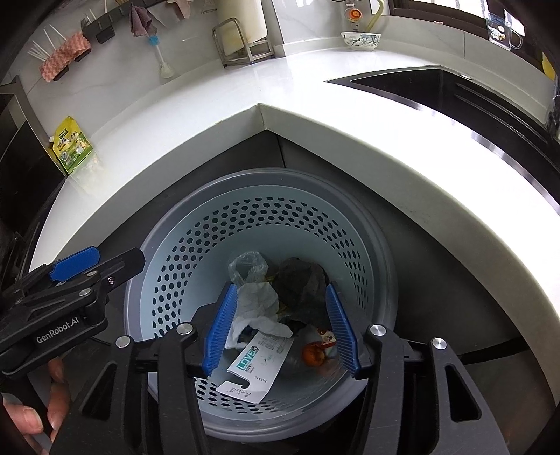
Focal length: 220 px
Between the spot at (x=447, y=198) and the spot at (x=153, y=268), how far is it in cm? Answer: 29 cm
I'd like the distance from the camera to the spot at (x=442, y=240). Report lengths in cm. Answer: 11 cm
The spot at (x=153, y=268) farther than the spot at (x=447, y=198) by in cm? Answer: 13 cm
For my depth test, please say which of the spot at (x=191, y=179) and the spot at (x=404, y=252) is the farther object. Answer: the spot at (x=191, y=179)
Tell me how far into the scene the spot at (x=338, y=84) sits, measured from the camera. Report lengths in cm. Answer: 21 cm
